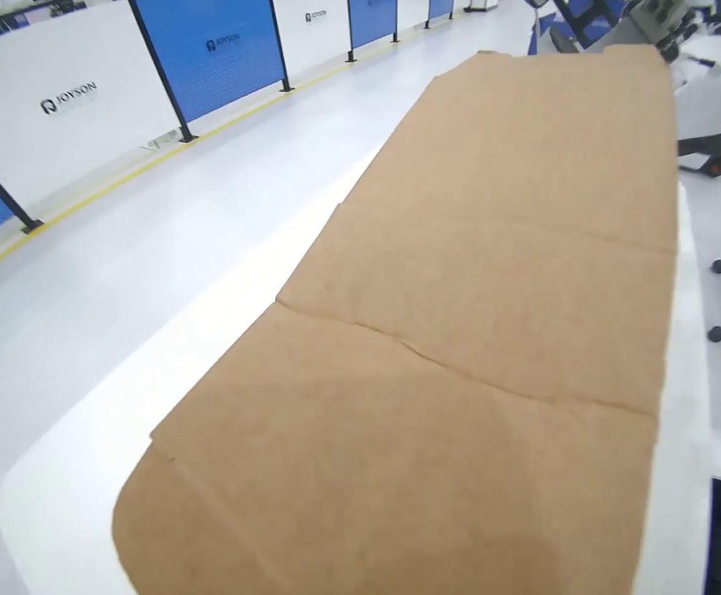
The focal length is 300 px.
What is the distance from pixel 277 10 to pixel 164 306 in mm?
3365

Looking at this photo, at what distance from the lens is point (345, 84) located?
3285 mm

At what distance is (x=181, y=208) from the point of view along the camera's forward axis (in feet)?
5.838

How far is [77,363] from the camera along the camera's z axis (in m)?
1.113

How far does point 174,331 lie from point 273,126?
279.6 cm

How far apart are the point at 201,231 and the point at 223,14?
228.7 centimetres

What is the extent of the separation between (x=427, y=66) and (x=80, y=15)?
333.6cm

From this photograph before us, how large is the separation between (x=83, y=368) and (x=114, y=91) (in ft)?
6.701

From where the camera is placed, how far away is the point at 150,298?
1332 millimetres

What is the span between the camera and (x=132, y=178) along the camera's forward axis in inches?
79.50

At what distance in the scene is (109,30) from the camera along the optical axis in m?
1.733

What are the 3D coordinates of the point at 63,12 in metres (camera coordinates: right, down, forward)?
(-1.897, -1.839, 1.535)

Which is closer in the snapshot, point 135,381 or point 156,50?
point 135,381

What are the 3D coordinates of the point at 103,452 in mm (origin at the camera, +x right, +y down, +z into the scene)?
(-255, 154, 265)

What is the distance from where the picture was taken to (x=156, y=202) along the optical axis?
5.996 ft

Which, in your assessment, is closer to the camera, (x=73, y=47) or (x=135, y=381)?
(x=135, y=381)

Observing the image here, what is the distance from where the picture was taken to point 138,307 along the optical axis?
1.299 m

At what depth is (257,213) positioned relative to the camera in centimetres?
174.4

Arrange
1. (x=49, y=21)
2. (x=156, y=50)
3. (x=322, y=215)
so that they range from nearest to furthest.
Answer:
(x=322, y=215)
(x=49, y=21)
(x=156, y=50)

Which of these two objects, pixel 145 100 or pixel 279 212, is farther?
pixel 145 100

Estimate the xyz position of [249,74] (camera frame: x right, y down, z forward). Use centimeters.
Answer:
(-111.4, -225.3, 283.8)

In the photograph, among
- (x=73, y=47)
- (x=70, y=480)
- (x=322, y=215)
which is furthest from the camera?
(x=73, y=47)

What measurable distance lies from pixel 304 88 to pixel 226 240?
263.7cm
